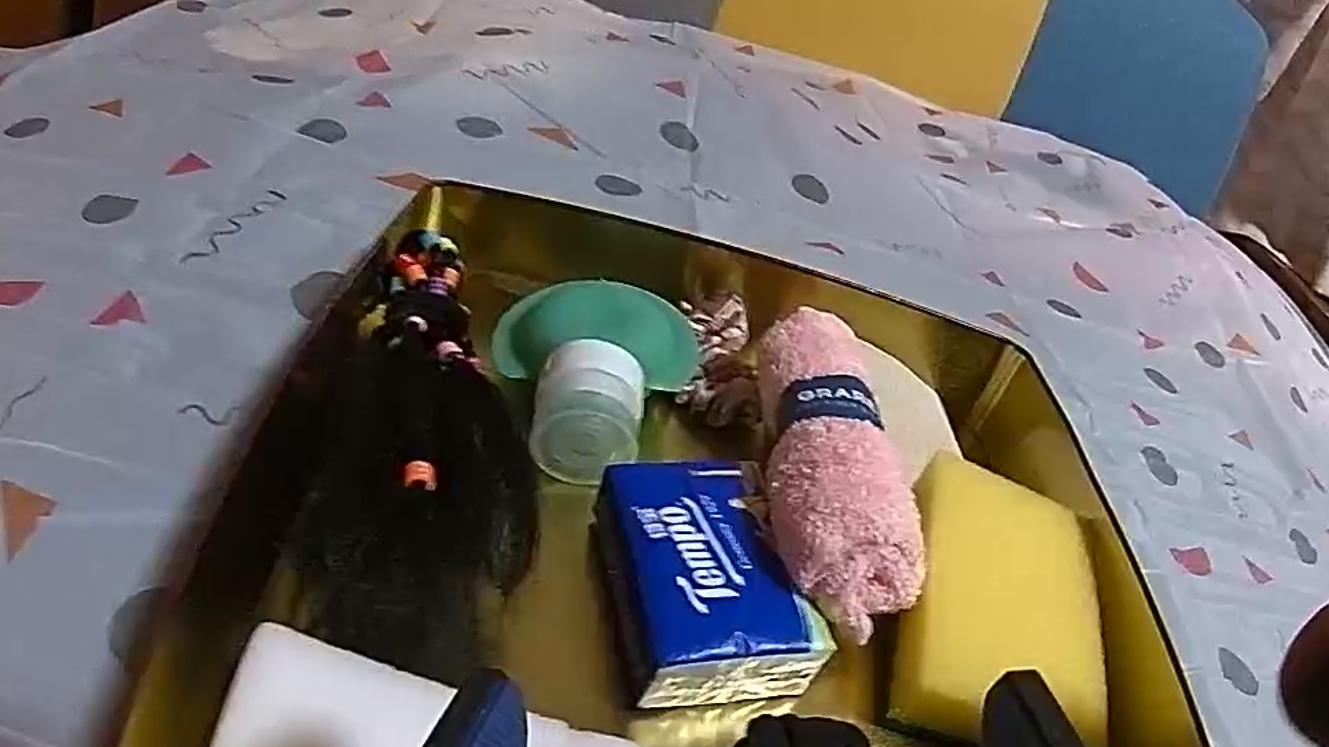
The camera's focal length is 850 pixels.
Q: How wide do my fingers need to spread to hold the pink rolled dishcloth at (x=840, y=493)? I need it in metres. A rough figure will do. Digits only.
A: 0.05
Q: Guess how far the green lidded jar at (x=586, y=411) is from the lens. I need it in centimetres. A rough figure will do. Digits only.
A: 26
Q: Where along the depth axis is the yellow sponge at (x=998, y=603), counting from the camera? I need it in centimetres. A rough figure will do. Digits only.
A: 26
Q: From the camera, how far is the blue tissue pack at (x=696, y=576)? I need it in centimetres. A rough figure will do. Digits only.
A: 23
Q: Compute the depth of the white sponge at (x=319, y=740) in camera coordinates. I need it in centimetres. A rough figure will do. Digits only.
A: 16
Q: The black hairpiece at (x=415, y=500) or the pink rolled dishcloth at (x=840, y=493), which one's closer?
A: black hairpiece
